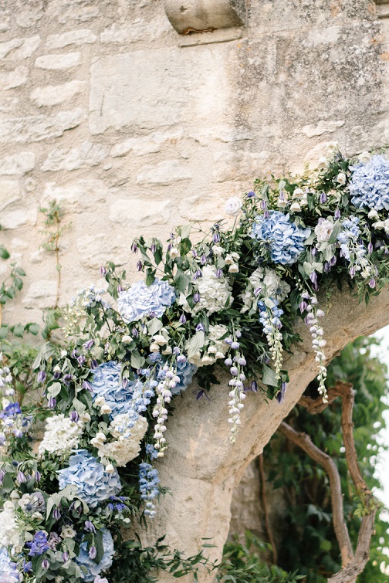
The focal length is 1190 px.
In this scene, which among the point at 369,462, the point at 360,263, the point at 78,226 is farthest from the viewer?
the point at 369,462

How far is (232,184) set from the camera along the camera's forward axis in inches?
122

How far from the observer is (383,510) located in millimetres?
4053

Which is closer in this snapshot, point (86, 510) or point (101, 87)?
point (86, 510)

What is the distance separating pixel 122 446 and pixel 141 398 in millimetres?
120

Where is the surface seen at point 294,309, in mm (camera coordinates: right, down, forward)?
(237, 42, 2805)

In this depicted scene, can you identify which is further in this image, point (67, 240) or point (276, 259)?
point (67, 240)

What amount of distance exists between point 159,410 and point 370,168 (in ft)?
2.46

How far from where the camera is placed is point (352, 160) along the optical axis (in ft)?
9.65

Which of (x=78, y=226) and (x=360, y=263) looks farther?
(x=78, y=226)

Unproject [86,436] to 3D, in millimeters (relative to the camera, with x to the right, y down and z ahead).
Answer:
(-256, 346, 2847)

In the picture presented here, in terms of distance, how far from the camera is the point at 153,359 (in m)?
2.80

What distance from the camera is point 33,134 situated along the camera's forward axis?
339 centimetres

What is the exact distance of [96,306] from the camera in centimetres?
297

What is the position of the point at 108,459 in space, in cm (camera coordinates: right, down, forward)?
(-20, 39, 279)

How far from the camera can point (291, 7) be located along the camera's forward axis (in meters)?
3.14

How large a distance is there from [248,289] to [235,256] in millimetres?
84

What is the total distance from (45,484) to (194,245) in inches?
27.3

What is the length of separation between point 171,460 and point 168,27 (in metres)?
1.20

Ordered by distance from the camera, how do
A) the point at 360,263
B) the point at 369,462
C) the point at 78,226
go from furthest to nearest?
the point at 369,462 → the point at 78,226 → the point at 360,263

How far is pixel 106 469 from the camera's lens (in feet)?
9.13

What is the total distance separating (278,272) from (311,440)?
137 centimetres

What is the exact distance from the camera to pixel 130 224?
3206 millimetres
